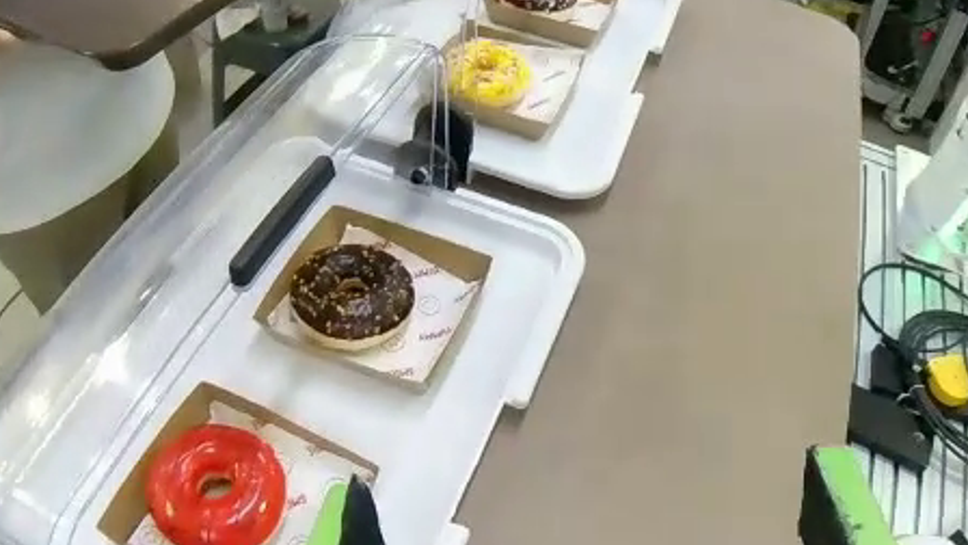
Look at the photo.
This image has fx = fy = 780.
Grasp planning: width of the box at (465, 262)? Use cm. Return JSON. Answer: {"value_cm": 14.7}
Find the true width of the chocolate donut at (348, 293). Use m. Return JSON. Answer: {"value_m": 0.092}
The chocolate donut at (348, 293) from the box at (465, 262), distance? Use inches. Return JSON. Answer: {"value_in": 3.9}
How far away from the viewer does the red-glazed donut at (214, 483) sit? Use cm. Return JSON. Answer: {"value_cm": 46.6}
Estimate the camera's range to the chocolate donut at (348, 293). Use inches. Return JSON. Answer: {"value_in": 22.4}
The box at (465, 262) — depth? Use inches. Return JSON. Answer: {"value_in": 24.3}
